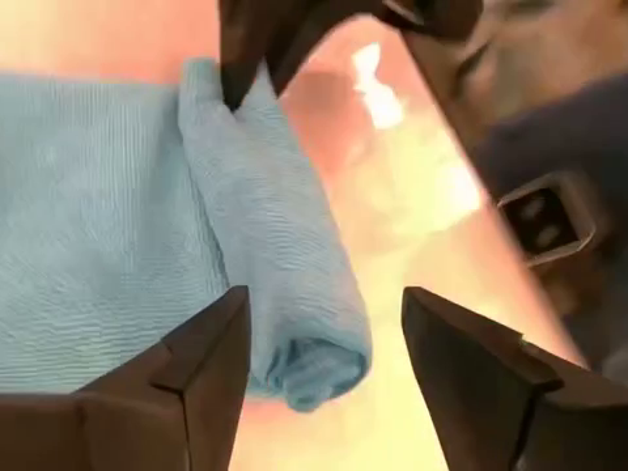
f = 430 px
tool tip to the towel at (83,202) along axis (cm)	6.3
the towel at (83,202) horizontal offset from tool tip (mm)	left by 92
